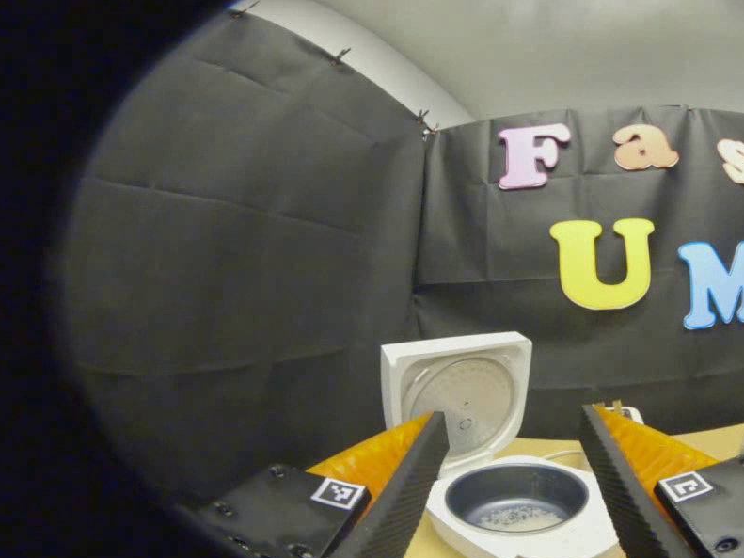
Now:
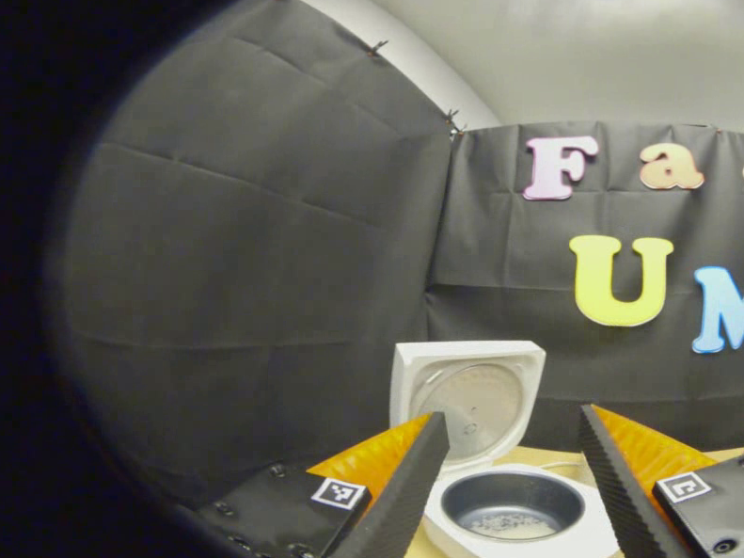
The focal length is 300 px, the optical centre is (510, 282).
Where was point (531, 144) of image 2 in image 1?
[503, 135]
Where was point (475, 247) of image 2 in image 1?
[456, 243]
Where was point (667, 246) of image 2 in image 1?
[648, 225]
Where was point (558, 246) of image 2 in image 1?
[538, 234]
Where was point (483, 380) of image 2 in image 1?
[472, 374]
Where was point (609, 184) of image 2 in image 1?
[584, 169]
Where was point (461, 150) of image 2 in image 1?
[435, 149]
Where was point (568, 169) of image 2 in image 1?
[542, 157]
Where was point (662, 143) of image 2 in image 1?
[634, 125]
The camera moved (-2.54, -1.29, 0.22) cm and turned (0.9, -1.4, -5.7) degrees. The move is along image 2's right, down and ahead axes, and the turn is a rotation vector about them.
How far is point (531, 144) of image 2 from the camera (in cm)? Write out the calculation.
Match in image 1: (503, 135)
Lens distortion: too large to triangulate
Depth by eye ≈ 122.7 cm
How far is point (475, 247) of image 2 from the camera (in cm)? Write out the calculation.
Match in image 1: (456, 243)
Lens distortion: small
With the camera's turn undone = (456, 243) rotated by (-0.9, 1.4, 5.7) degrees = (468, 243)
Shift in x = 468 − 475 = -7 px, too small to triangulate
Depth by eye ≈ 117.2 cm
